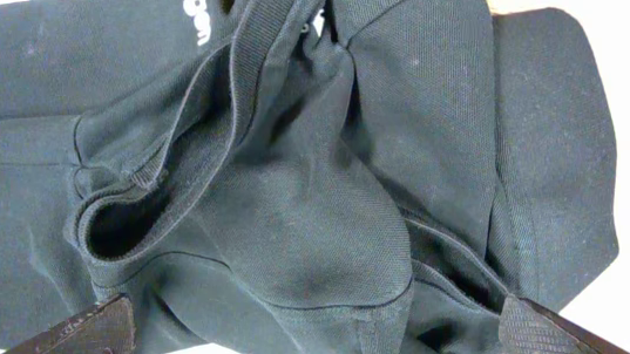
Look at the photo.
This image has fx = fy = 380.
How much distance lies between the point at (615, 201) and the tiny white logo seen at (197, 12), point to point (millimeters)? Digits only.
228

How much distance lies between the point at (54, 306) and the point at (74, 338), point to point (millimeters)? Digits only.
171

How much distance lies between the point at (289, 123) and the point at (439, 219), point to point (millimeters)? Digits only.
81

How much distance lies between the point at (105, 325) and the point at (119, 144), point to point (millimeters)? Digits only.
130

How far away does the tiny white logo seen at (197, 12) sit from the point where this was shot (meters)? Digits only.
0.183

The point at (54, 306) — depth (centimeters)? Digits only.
20.8

